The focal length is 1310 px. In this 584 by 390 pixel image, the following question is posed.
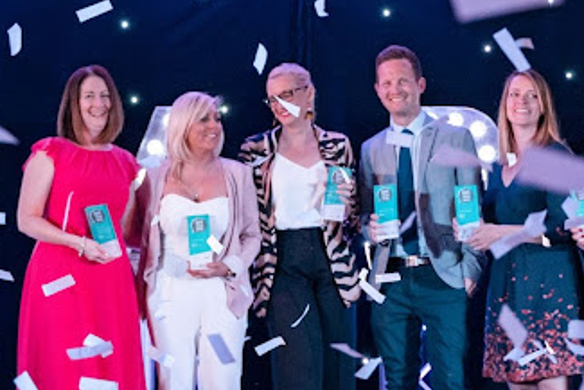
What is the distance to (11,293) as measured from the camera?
5824 millimetres

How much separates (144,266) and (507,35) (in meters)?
2.09

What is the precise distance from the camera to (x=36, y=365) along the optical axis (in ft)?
15.1

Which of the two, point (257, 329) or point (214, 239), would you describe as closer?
point (214, 239)

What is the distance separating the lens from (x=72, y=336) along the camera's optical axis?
15.1ft

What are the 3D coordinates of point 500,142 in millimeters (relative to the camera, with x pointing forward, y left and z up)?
(4645, -740, 186)

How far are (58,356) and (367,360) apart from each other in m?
1.56

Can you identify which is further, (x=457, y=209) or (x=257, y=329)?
(x=257, y=329)

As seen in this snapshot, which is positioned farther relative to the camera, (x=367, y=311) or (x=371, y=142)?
(x=367, y=311)

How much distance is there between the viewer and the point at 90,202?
184 inches

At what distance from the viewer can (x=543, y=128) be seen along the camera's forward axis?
457 centimetres

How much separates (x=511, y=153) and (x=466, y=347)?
719 millimetres

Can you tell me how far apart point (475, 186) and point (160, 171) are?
1118 millimetres

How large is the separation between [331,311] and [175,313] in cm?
56

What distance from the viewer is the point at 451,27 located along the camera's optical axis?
19.3 ft

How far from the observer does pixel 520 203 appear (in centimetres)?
457

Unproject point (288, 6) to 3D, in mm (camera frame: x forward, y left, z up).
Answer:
(5860, 13, 829)

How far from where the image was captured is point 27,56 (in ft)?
19.3

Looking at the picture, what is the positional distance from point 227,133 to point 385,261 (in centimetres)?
140

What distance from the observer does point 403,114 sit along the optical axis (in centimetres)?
472

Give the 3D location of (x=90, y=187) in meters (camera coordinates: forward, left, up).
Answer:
(4.67, 0.70, 0.02)
